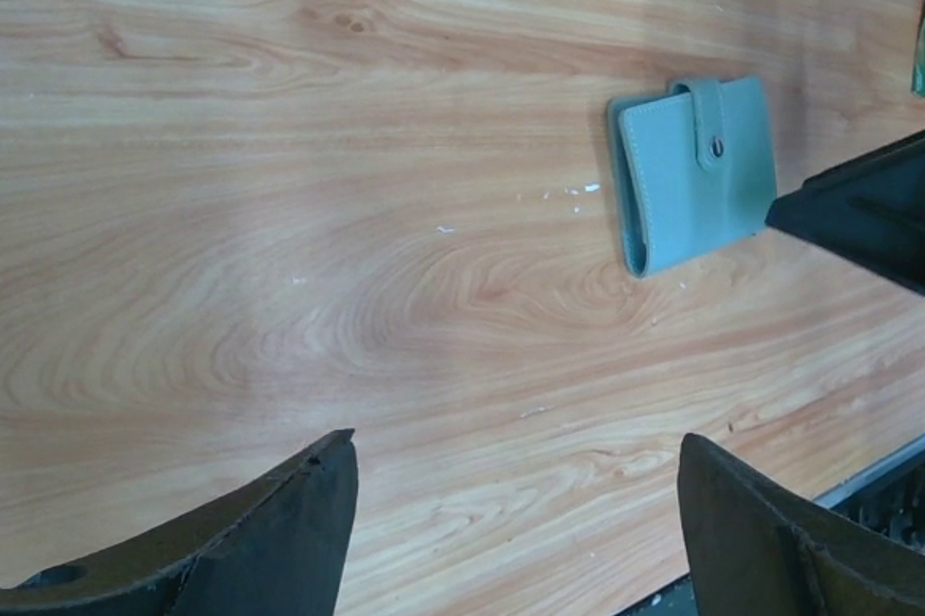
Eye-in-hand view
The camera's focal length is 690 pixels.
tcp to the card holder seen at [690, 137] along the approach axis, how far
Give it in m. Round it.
0.20

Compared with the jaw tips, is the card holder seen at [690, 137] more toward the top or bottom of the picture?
top

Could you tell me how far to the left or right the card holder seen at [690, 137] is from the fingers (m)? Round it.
right: 0.08

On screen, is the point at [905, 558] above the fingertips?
no

